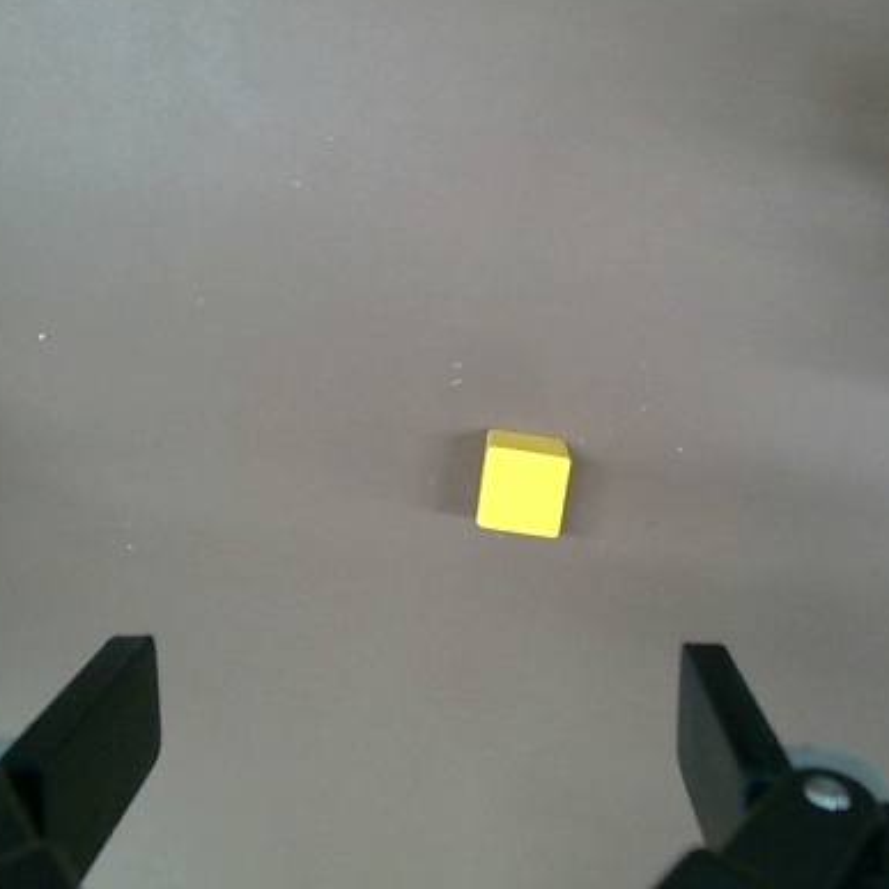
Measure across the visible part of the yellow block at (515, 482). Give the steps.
True size ≈ 4.8 cm
Endpoints: (483, 478), (565, 490)
Size in pixels = sqrt((565 - 483)^2 + (490 - 478)^2) = 83 px
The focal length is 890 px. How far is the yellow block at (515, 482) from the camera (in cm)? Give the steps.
Distance = focal length * true size / size in pixels = 890 * 4.8 / 83 = 51.5 cm
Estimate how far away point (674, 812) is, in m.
0.595
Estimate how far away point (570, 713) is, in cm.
58.8
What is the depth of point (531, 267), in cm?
55.1
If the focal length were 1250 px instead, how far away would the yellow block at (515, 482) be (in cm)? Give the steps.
Distance = focal length * true size / size in pixels = 1250 * 4.8 / 83 = 72.3 cm
